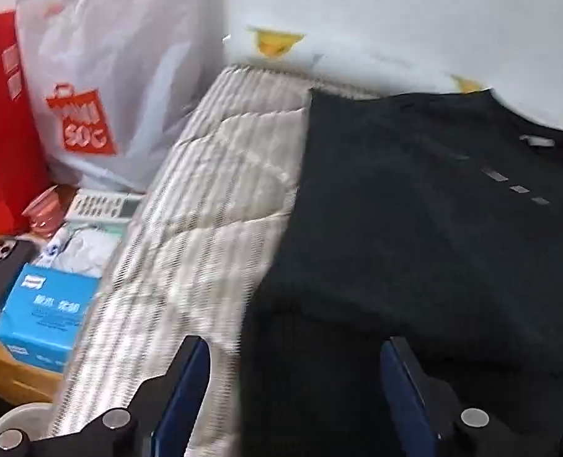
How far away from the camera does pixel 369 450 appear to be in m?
0.147

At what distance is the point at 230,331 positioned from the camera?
19.4 centimetres

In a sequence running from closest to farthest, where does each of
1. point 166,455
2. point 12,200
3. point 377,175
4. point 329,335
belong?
1. point 166,455
2. point 329,335
3. point 377,175
4. point 12,200

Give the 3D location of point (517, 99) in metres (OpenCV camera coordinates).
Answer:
(0.330, -0.186, 0.439)

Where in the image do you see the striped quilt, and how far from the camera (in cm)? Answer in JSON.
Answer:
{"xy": [202, 201], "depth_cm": 25.8}

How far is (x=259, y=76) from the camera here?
0.401 meters

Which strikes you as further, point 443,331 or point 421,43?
point 421,43

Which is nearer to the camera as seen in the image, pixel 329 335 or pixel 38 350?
pixel 329 335

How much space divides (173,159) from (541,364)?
0.989ft

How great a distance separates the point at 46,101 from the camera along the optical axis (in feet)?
1.213

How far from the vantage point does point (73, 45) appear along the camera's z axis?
0.310 metres

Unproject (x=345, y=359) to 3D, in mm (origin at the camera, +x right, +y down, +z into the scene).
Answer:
(31, 64, 178)

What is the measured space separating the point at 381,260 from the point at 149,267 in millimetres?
135

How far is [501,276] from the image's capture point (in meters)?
0.237

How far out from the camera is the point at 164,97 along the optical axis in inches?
15.88

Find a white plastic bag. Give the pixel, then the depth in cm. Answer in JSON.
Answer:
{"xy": [115, 64], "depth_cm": 34.5}

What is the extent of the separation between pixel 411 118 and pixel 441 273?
8.10 inches

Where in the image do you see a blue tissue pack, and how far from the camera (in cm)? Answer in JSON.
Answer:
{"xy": [47, 312], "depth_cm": 29.0}

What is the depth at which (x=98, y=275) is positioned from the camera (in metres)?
0.369

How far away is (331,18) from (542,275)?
0.366 metres
